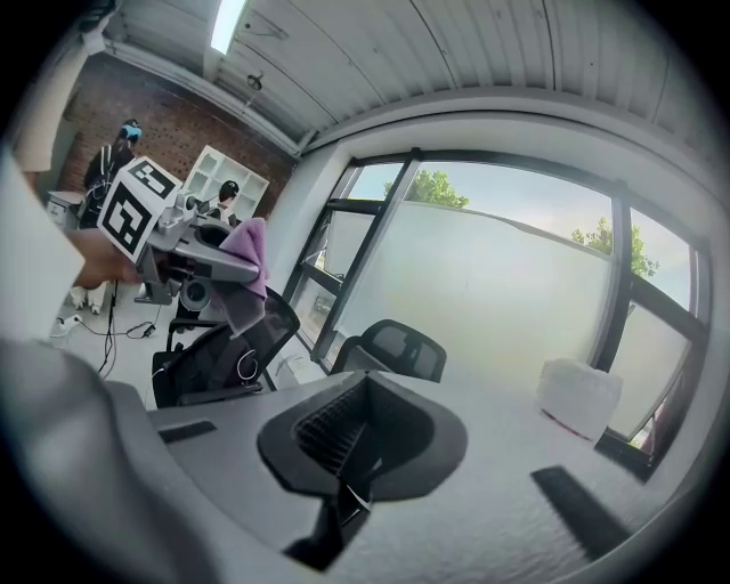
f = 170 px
The depth of the spot at (280, 220) is 2.06 m.
The distance separating the spot at (236, 177) and the spot at (313, 260) is roughly 1.61 m.
The estimated depth of the spot at (299, 359) from the camera is 1.29 m.
From the viewpoint of this photo, the spot at (313, 260) is 2.04 m away.
From the viewpoint, the spot at (236, 177) is farther than the spot at (411, 154) by approximately 0.39 m.
The camera sees the spot at (408, 310) at a depth of 1.17 m.
In this image, the depth of the spot at (407, 340) is roughly 0.64 m.
The actual distance between the spot at (408, 310) and the spot at (411, 154) is close to 1.43 m.
